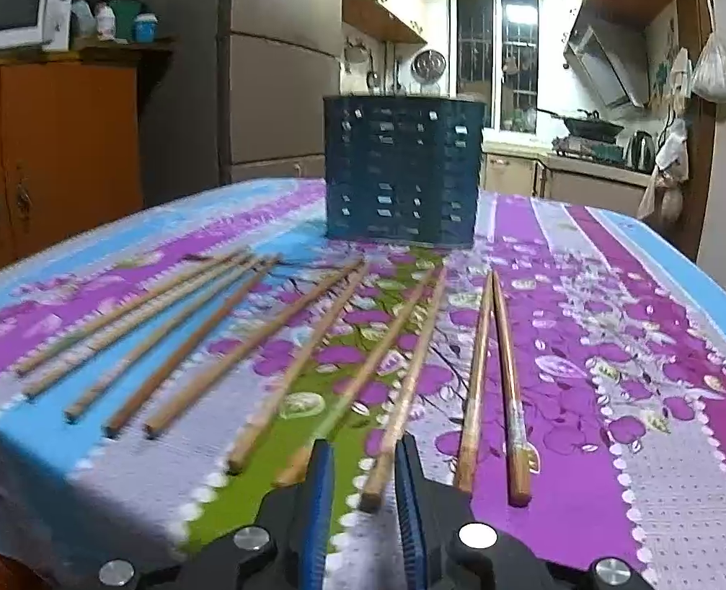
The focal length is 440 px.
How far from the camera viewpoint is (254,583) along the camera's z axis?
64mm

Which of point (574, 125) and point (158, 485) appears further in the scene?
point (574, 125)

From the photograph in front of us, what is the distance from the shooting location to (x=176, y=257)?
382 mm

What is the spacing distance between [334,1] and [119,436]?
1.541m

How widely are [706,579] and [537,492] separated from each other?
70 millimetres

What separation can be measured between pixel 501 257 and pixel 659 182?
136.7cm

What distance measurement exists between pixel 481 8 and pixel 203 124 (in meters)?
3.206

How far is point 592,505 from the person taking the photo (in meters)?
0.122

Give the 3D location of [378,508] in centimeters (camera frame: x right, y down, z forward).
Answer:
(0.5, 6.6, 12.6)

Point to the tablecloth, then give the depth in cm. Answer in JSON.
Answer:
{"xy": [687, 448], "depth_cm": 14.3}

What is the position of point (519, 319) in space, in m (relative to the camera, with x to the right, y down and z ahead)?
(0.096, 0.013, 0.260)

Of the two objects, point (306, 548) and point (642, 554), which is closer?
point (306, 548)

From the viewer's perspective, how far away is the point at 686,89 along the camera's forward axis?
3.630ft

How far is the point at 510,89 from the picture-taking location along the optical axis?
330.9 centimetres

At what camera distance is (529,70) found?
3190 mm

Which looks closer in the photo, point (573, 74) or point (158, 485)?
point (158, 485)

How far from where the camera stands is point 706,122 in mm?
1088

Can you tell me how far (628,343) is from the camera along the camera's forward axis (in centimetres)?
23.2

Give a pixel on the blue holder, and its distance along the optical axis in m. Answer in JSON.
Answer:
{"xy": [404, 181], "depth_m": 0.384}
